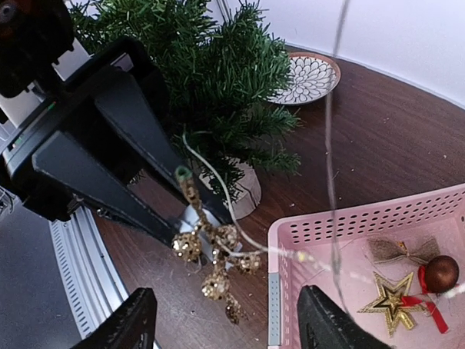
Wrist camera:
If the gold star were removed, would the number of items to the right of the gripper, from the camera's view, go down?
yes
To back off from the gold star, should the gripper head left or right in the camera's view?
left
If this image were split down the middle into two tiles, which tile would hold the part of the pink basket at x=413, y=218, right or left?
right
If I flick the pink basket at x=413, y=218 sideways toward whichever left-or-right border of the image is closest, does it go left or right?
right
